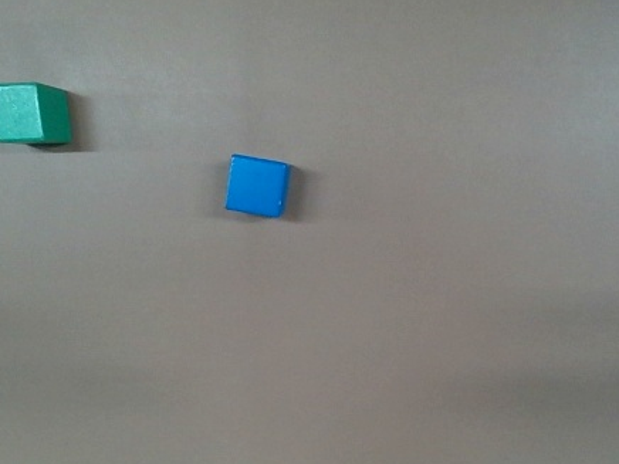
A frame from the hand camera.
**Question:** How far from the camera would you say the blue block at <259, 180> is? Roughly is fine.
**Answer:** 19 inches

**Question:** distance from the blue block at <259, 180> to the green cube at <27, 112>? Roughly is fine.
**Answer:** 8 inches

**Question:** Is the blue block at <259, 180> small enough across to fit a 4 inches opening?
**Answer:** Yep

